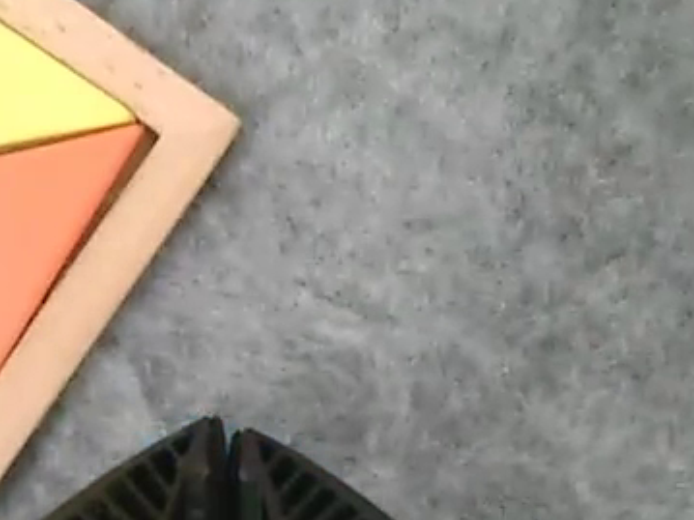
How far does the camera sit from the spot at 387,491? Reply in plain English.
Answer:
6.4 inches.
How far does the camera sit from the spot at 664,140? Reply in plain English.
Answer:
Looks like 6.9 inches.
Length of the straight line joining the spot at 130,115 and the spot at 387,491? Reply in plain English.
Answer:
Estimated: 3.2 inches.
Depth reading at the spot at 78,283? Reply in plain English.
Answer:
Its depth is about 5.7 inches.
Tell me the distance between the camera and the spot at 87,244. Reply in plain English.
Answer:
Roughly 5.7 inches from the viewpoint.
